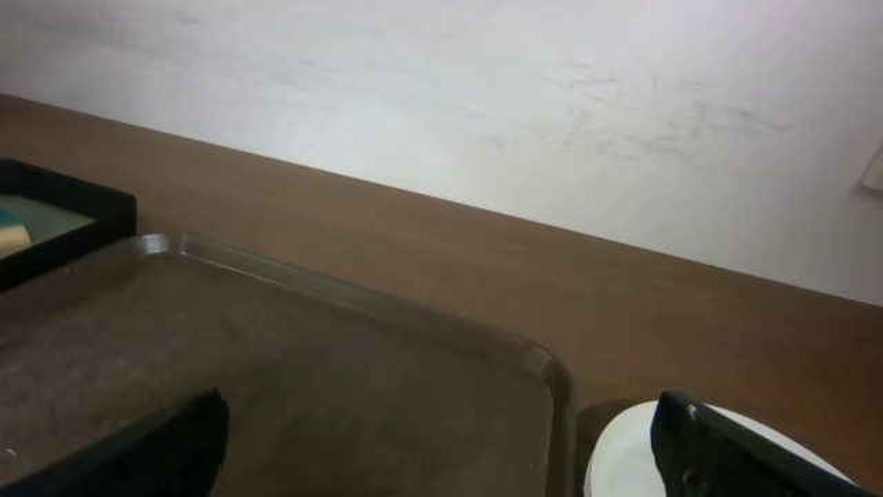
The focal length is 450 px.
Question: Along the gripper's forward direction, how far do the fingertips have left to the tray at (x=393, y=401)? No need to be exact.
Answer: ~0.16 m.

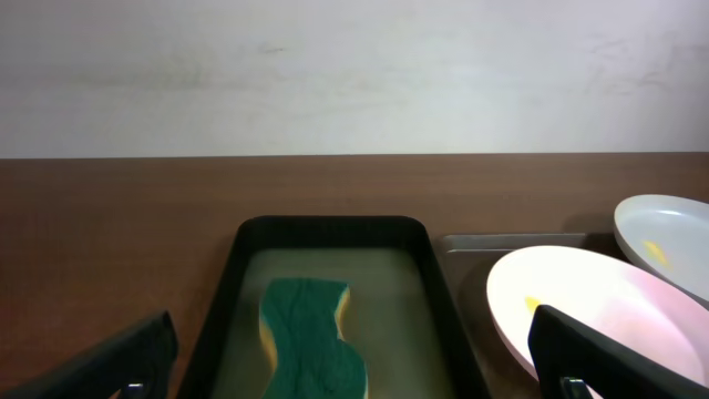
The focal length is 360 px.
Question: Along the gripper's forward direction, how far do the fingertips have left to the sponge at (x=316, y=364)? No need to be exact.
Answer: ~0.10 m.

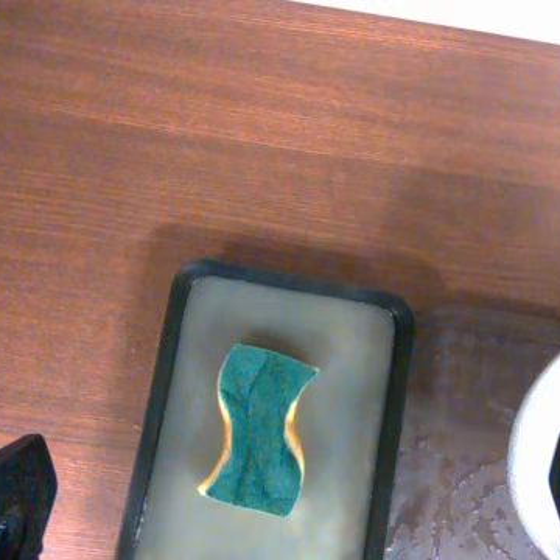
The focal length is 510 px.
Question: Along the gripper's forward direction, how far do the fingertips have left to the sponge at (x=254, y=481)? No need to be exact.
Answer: ~0.20 m.

